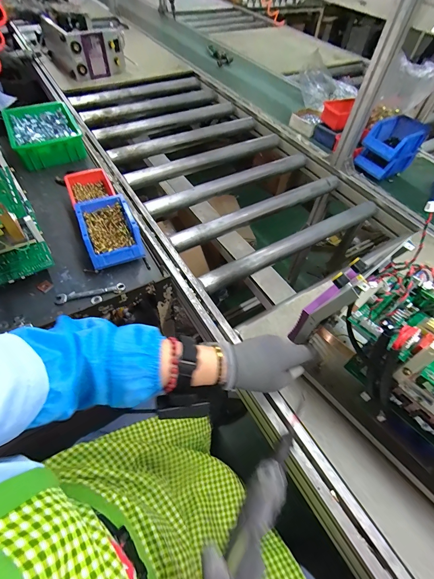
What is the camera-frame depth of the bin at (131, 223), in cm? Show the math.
Opposite edges: (99, 198), (119, 265)
Actual span parallel to the image plane ≈ 15.1 cm
Span in the image = √((119 - 99)² + (265 - 198)²) = 70 px
Focal length ≈ 290 px
Depth = focal length × actual span / span in the image = 290 × 15.1 / 70 = 62.6 cm
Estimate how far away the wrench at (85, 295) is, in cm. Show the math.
Opposite edges: (54, 303), (125, 289)
Actual span parallel to the image plane ≈ 14.2 cm
Span in the image = √((125 - 54)² + (303 - 289)²) = 72 px
Depth = focal length × actual span / span in the image = 290 × 14.2 / 72 = 57.2 cm
